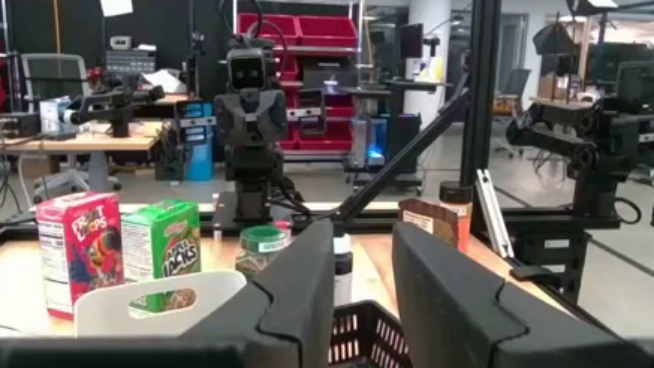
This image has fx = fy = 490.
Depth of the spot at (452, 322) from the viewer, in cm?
7.3
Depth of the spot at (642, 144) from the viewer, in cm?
79.6
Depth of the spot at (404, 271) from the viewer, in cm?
9.4
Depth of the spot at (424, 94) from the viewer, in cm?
385.6
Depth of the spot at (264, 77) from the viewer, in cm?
60.7
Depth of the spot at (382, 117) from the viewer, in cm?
404.8
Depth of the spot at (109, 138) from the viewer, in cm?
201.9
